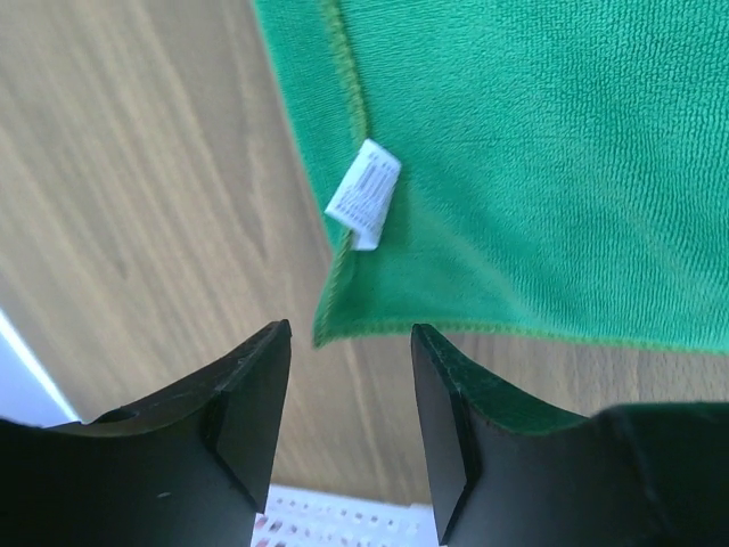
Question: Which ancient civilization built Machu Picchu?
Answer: The Inca

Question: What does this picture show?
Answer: It shows a close view of a green fabric with stitched edges and a small white tag, spread on a wood-grain surface, with a pair of black gripper fingers at the bottom and part of a white perforated object behind them.

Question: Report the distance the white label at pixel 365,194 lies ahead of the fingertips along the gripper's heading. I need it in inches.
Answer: 0.9 inches.

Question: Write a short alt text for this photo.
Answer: A green cloth with a white tag lies on a wooden surface in front of two black gripper fingers.

